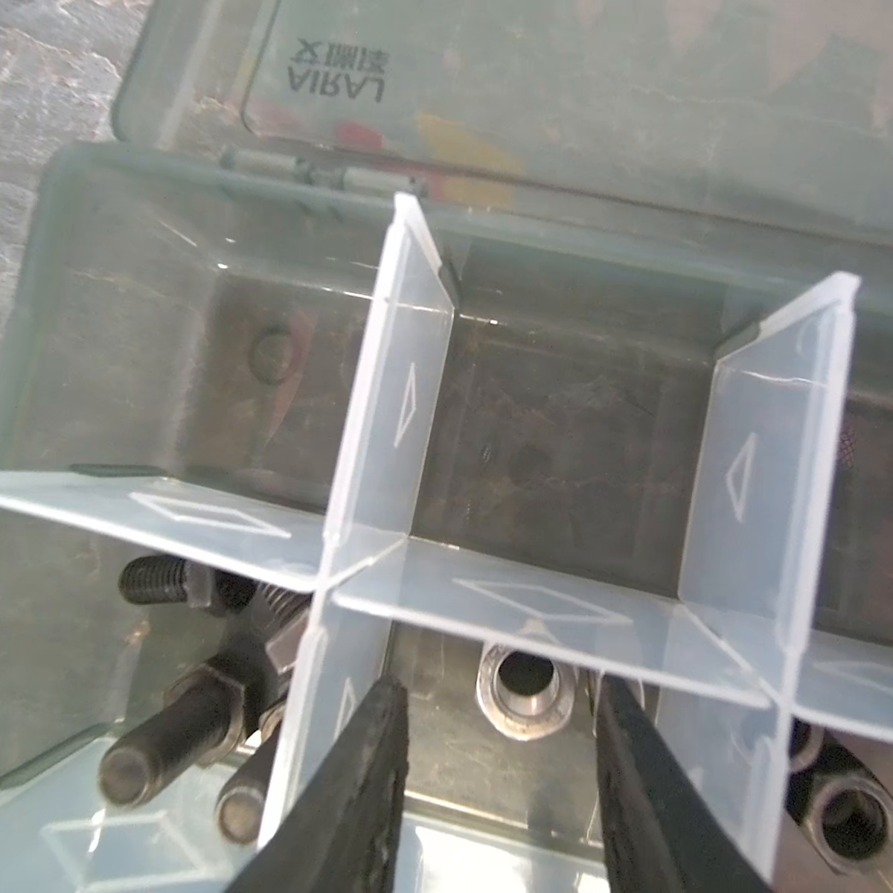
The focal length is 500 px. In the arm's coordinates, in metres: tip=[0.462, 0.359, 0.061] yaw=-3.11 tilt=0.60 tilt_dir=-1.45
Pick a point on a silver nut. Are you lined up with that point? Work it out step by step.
Silver nut: at (523, 691)
Spot straight below the gripper: (503, 662)
Offset right in the picture ≈ 0.005 m
Offset up in the picture ≈ -0.007 m
Picture right, in the arm's axes = (cos(yaw), sin(yaw)) = (cos(-3.11), sin(-3.11)) = (-1.000, -0.032)
Picture up, in the arm's axes = (-sin(yaw), cos(yaw)) = (0.032, -1.000)
Move = offset right * picture right + offset up * picture up = 0.005 * (-1.000, -0.032) + (-0.007) * (0.032, -1.000) = (-0.005, 0.007) m
Goal = tip + move = (0.462, 0.359) + (-0.005, 0.007) = (0.457, 0.366) m
Distance to move = sqrt((-0.005)^2 + 0.007^2) = 0.009 m
Lined up (within 0.02 m)? 0.009 < 0.02, so yes
